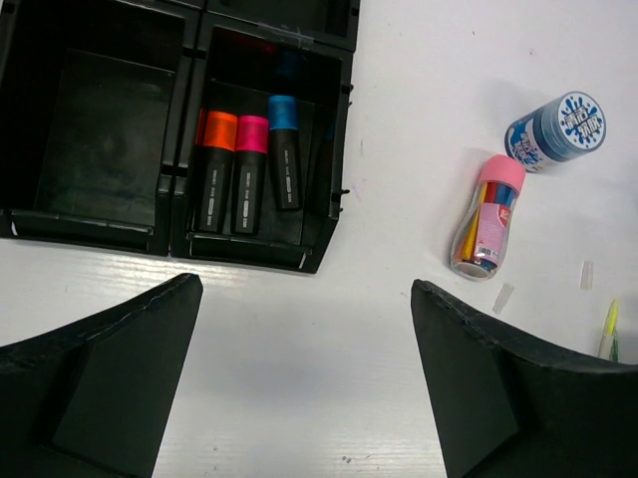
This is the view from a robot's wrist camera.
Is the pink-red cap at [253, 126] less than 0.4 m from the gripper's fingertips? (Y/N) Y
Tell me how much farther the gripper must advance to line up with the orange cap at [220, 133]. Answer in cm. About 20.5 cm, forward only.
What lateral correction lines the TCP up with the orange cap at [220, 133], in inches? 3.2 in to the left, approximately.
